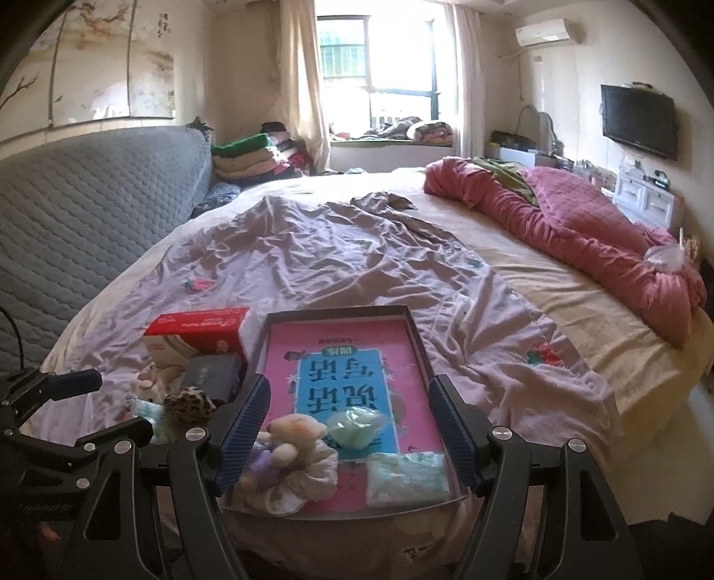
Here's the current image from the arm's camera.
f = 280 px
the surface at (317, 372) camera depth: 36.3 centimetres
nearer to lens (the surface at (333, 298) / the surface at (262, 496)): The surface at (262, 496)
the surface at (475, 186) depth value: 93.9 centimetres
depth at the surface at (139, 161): 83.3 centimetres
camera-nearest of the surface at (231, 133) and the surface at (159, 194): The surface at (159, 194)
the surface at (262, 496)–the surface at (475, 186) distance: 113.7 centimetres
